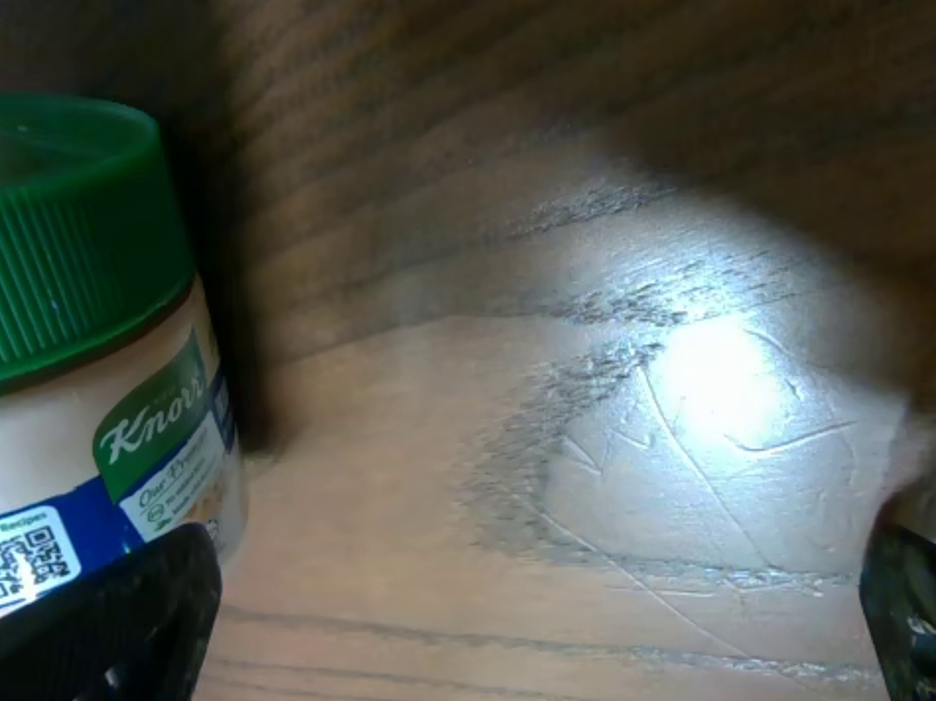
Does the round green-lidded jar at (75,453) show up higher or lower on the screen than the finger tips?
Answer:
The round green-lidded jar at (75,453) is higher in the frame.
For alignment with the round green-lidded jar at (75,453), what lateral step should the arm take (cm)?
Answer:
6.5 centimeters to the left, roughly.
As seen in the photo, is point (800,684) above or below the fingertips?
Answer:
Point (800,684) appears below the fingertips in the photo.
